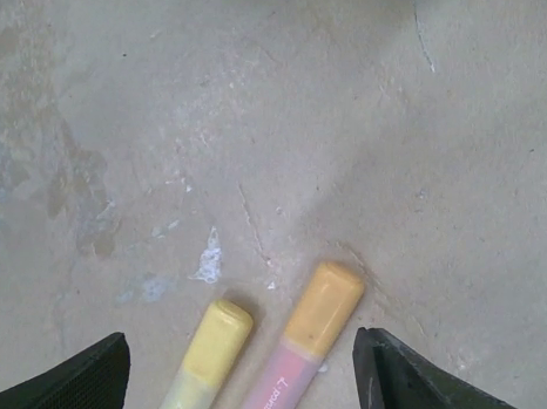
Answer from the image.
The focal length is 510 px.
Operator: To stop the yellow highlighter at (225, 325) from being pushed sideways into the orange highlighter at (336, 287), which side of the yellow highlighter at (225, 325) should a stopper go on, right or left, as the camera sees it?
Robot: right
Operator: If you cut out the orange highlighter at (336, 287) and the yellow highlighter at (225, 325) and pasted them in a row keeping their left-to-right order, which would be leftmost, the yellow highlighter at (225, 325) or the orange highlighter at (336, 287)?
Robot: the yellow highlighter
